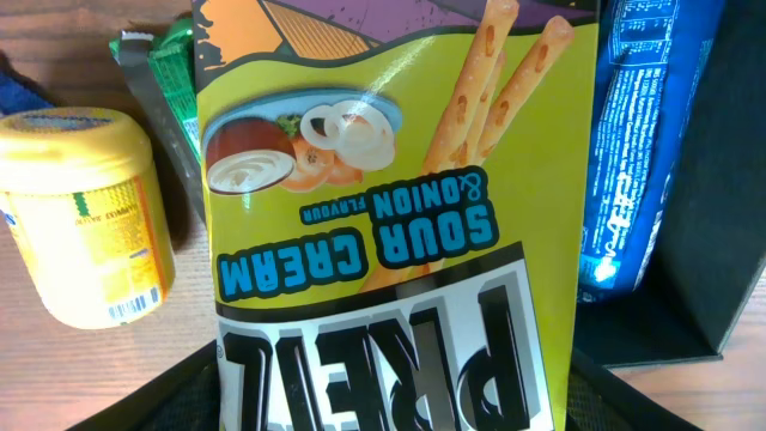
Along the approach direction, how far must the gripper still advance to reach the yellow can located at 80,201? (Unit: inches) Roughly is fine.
3in
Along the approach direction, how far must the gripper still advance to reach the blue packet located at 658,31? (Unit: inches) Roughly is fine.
4in
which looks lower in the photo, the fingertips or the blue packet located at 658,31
the fingertips
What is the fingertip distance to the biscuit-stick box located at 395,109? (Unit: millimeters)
59mm
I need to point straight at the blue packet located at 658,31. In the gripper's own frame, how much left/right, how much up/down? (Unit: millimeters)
right by 104mm, then up by 71mm
